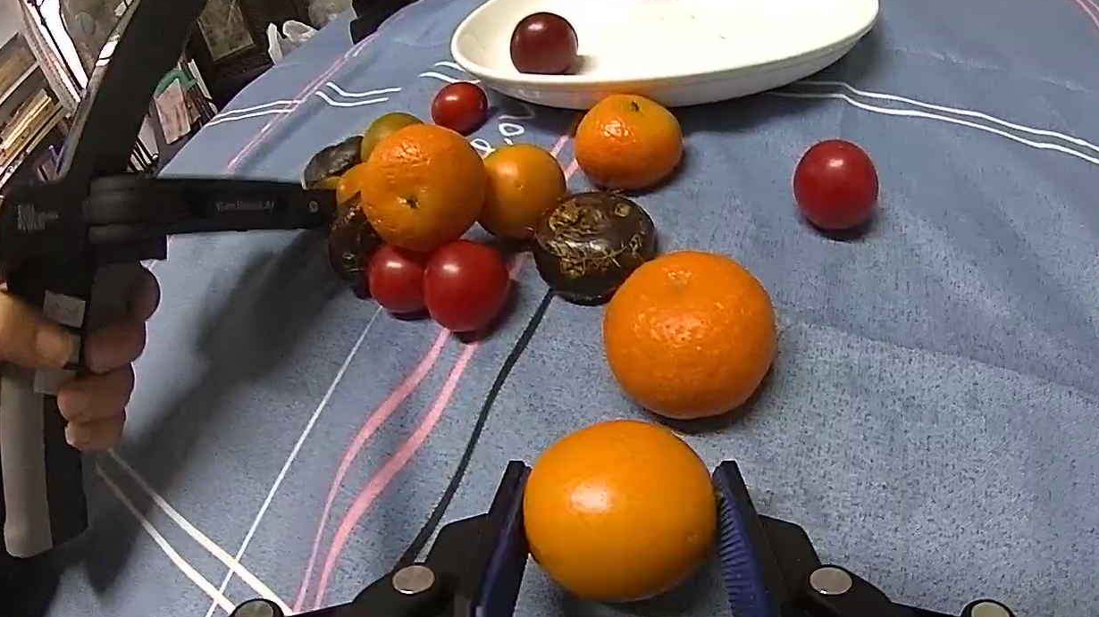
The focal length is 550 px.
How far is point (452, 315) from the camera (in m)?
0.176
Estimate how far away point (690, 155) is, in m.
0.225
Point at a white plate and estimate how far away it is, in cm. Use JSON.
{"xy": [747, 17], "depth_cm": 30.4}
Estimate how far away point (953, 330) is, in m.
0.150
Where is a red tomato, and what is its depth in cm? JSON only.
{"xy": [836, 182], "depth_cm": 16.8}
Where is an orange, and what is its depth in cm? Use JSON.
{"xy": [618, 504], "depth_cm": 9.3}
